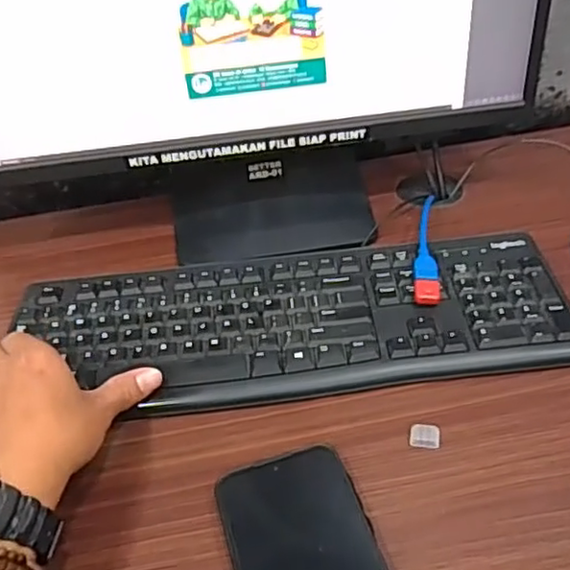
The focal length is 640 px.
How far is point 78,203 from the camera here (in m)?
0.733

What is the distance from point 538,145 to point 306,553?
0.469m

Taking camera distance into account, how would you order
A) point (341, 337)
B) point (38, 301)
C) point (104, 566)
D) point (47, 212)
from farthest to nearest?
point (47, 212)
point (38, 301)
point (341, 337)
point (104, 566)

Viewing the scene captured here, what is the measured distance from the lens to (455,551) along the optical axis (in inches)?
13.96

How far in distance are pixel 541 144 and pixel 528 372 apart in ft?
0.946

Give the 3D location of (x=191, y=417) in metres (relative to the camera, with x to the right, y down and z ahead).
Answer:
(-0.066, 0.094, 0.447)

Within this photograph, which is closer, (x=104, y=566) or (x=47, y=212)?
(x=104, y=566)

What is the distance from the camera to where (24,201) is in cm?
72.1

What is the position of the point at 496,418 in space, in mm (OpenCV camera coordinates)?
(142, 90, 420)

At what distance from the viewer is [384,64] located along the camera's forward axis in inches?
21.81

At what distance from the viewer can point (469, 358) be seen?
0.449m

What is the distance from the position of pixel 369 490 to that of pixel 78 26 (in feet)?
1.364

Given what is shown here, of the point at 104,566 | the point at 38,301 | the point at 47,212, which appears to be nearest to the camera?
the point at 104,566

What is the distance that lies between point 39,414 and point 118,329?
14.7 cm

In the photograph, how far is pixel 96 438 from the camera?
15.30 inches

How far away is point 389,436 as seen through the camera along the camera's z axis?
41.7cm

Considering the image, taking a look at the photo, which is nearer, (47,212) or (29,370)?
(29,370)

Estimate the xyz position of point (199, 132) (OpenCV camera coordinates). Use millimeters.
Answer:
(-74, -131, 568)

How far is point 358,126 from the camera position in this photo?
58.0 cm

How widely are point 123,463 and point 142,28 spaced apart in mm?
337

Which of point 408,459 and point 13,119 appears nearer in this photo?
point 408,459

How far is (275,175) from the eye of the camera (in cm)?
64.7

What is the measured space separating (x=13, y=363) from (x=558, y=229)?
0.464 metres
